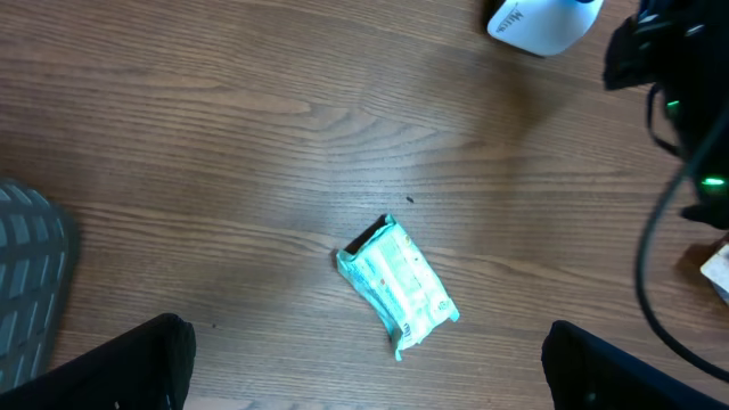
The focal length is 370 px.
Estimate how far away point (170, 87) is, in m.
0.33
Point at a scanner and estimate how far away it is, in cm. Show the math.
Location: (535, 21)
Edges: (484, 28), (589, 28)
Span in the image = 589 - 484 = 105 px
Actual span ≈ 9.8 cm
Distance from the camera = focal length * actual span / span in the image = 370 * 9.8 / 105 = 34.5 cm
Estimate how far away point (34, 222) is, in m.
0.25
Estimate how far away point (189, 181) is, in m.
0.33
